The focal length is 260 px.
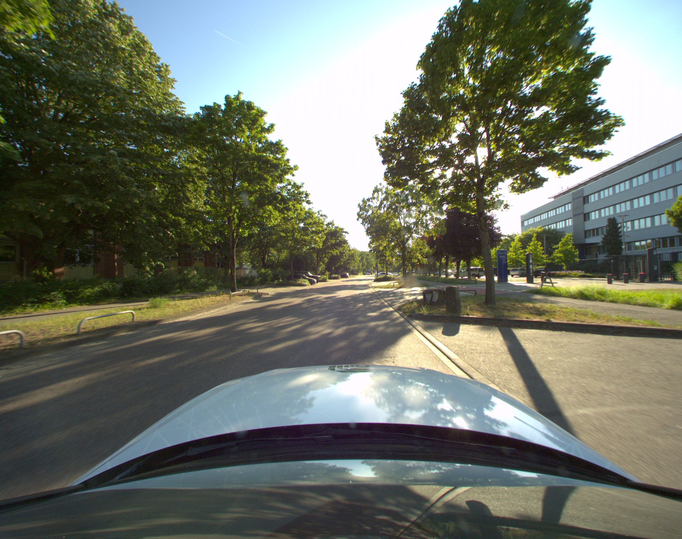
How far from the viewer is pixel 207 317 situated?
929 cm

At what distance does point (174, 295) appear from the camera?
18159 mm

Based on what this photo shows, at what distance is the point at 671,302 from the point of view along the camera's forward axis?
7.49 meters

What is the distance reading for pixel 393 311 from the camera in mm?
9464

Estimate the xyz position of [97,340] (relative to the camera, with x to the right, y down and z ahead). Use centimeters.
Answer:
(-601, 173, 618)

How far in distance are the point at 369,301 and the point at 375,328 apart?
19.5 feet

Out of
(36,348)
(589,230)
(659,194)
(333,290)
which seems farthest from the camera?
(589,230)

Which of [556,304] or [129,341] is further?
[556,304]

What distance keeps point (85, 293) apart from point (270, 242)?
2363 cm

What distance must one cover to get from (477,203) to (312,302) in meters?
8.21

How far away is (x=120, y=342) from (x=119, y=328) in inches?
43.7

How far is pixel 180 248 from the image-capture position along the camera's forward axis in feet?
89.1

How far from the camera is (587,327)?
18.8 ft

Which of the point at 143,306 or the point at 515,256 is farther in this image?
the point at 515,256

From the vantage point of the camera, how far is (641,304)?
8004mm

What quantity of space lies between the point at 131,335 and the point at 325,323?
509 centimetres

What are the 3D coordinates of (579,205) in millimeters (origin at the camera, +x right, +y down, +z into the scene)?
(52128, -13861, 56931)

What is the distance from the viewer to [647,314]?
6543 mm

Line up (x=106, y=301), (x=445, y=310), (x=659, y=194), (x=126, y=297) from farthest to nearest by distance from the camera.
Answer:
(x=659, y=194) → (x=126, y=297) → (x=106, y=301) → (x=445, y=310)

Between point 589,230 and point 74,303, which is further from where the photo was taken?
point 589,230

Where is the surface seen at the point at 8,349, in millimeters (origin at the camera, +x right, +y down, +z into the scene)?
(-6686, 1586, 5057)

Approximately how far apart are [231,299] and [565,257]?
4214 cm

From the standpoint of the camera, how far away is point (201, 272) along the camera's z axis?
24.5 metres
